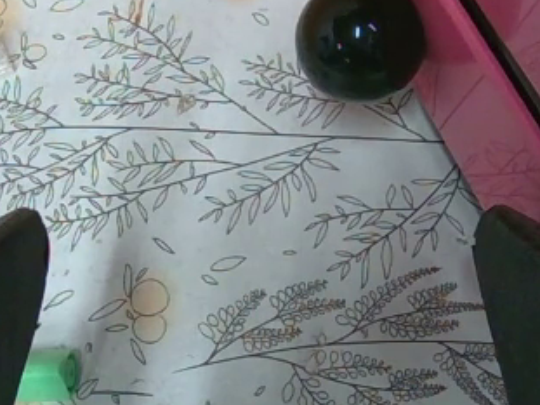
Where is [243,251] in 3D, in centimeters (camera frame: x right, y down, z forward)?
(-0.7, 1.2, 19.8)

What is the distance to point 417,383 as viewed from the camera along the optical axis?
18.3 cm

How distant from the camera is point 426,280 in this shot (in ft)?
0.624

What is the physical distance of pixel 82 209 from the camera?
20.6 cm

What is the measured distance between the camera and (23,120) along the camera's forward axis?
8.57 inches

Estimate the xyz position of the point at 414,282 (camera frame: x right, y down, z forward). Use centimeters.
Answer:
(3.6, 1.9, 19.0)

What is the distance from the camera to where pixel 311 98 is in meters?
0.210

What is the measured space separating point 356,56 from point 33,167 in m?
0.100

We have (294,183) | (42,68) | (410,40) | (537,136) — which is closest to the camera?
(537,136)

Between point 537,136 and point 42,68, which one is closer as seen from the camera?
point 537,136

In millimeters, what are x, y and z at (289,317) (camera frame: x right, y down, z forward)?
(5, 28, 191)

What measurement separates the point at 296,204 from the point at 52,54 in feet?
0.291

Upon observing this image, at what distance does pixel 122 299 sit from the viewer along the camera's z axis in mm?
197

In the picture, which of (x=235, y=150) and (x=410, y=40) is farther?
(x=235, y=150)

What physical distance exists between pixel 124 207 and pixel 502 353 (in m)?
0.109

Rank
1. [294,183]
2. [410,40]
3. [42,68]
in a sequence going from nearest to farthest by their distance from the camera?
[410,40] → [294,183] → [42,68]

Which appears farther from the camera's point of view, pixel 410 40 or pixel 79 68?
pixel 79 68

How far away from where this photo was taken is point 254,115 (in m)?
0.210

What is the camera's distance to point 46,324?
0.197m

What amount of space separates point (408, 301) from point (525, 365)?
0.214 ft

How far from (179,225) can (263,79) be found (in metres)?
0.048

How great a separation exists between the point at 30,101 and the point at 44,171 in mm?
23

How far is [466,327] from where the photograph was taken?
185 millimetres
